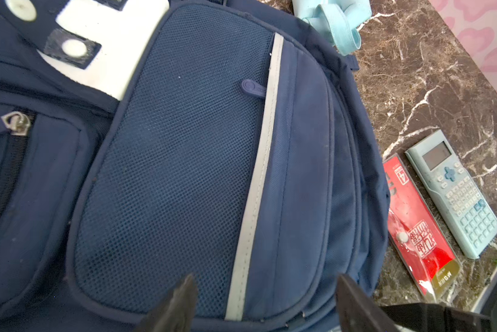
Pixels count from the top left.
If the calculator at column 468, row 215 started tipping sideways toward the strap at column 236, row 299, which side of the calculator at column 468, row 215, right or left as the camera sees it, would need a brace?
1) right
2) left
2
Suppose the strap at column 236, row 299 leans over sideways onto the calculator at column 468, row 215. Which side of the strap at column 236, row 299 should be propped, right or left, camera's view?
1) right
2) left
1
Does the strap at column 236, row 299 fail to be farther from the camera than the calculator at column 468, row 215?
1) no
2) yes
2
